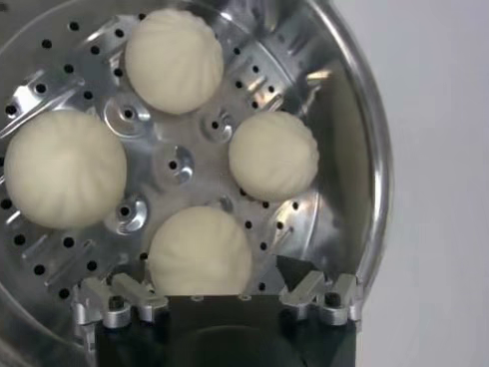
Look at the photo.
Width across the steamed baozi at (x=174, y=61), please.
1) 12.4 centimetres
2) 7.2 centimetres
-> 2
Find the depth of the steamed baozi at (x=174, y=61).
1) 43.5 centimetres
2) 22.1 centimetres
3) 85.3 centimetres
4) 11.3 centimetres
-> 2
